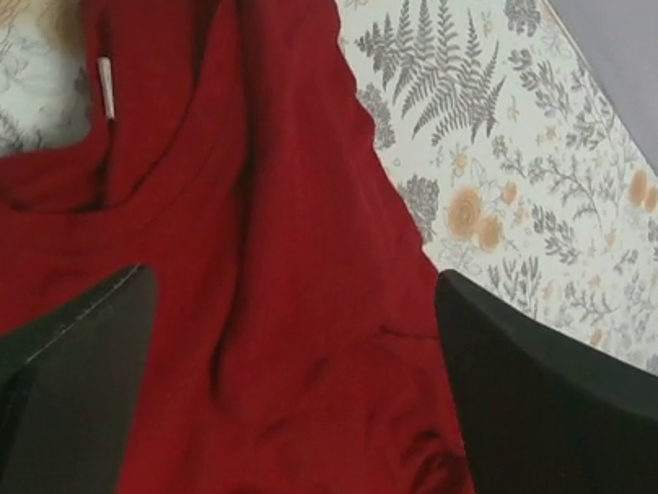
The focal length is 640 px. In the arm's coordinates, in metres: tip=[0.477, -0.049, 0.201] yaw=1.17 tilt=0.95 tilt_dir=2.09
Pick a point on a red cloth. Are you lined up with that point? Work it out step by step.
Red cloth: at (295, 405)
Where the gripper would land, going straight down: (37, 194)
Error right in the picture ≈ 0.149 m
Error up in the picture ≈ -0.147 m
Picture right, in the arm's axes = (cos(yaw), sin(yaw)) = (cos(1.17), sin(1.17)) = (0.390, 0.921)
Picture up, in the arm's axes = (-sin(yaw), cos(yaw)) = (-0.921, 0.390)
Move = error right × picture right + error up × picture up = 0.149 × (0.390, 0.921) + (-0.147) × (-0.921, 0.390) = (0.193, 0.080) m
Goal = tip + move = (0.477, -0.049) + (0.193, 0.080) = (0.670, 0.031) m
Distance to move = √(0.193² + 0.080²) = 0.209 m
Lined up (within 0.02 m)? 0.209 ≥ 0.02, so no
